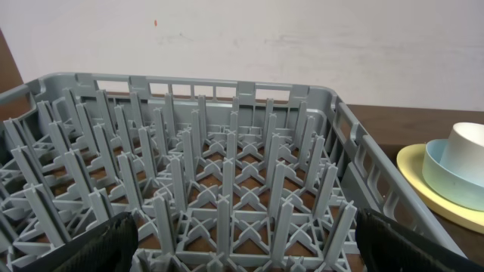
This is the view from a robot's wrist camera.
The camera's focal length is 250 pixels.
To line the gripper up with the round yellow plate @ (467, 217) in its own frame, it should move 0.270 metres right and 0.145 metres down.
